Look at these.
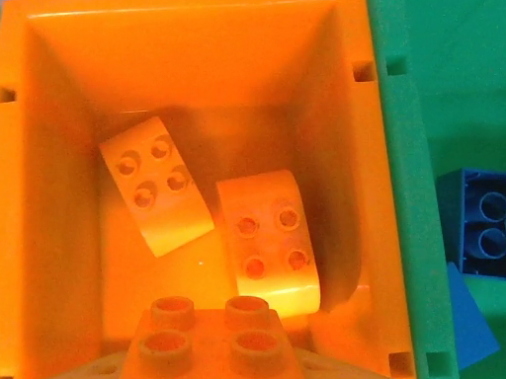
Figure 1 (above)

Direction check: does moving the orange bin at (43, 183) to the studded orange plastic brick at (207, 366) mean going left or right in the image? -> right
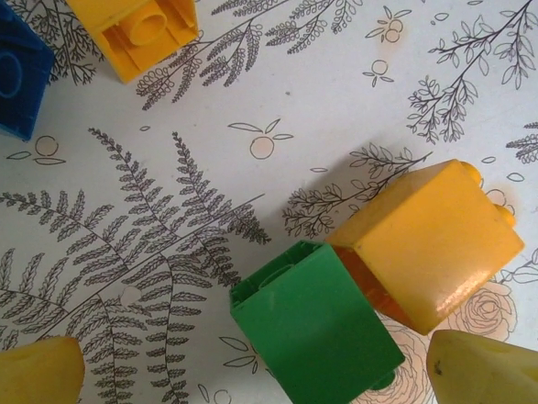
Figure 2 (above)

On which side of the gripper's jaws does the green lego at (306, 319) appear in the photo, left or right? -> right
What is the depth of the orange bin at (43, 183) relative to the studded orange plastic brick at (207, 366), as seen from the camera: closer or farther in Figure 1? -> farther
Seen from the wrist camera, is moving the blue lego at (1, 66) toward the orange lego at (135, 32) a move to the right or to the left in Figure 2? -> right
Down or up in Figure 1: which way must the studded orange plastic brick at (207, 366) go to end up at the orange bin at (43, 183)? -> up
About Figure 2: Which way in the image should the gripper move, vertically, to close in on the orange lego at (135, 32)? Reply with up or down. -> up
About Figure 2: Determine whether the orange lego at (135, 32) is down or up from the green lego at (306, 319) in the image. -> up
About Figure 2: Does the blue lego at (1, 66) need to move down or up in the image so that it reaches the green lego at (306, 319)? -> down
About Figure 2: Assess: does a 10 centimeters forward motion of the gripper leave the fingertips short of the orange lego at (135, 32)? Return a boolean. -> false
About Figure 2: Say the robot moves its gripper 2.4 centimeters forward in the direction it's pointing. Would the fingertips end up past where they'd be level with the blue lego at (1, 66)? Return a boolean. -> false
